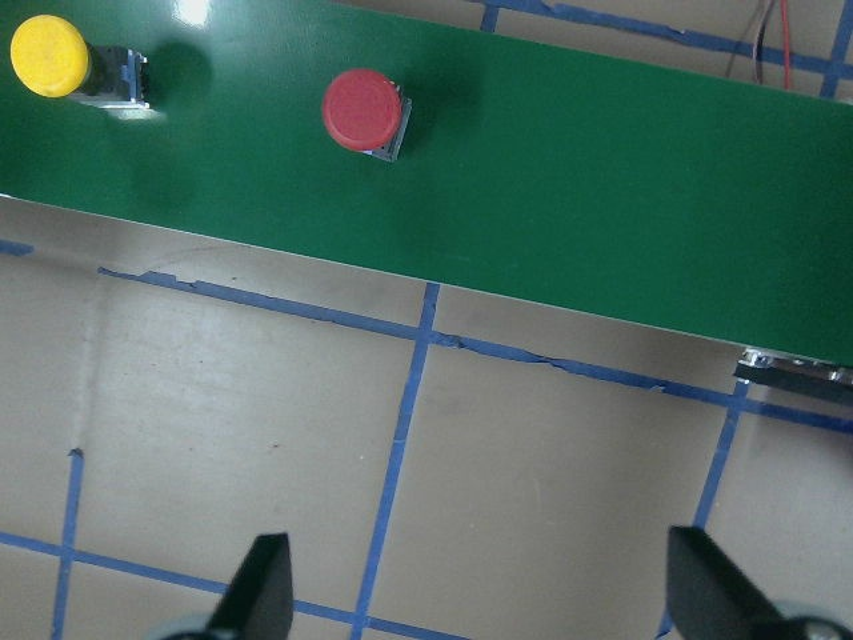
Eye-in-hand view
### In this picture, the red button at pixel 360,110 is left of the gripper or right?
Left

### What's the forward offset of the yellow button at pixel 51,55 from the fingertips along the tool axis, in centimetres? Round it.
17 centimetres

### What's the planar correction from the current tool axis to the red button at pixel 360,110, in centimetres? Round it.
5 centimetres to the left and 14 centimetres up

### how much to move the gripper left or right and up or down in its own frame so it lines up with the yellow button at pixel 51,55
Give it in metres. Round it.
0.20 metres to the left and 0.17 metres up

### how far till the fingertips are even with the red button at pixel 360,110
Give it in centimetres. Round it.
16 centimetres

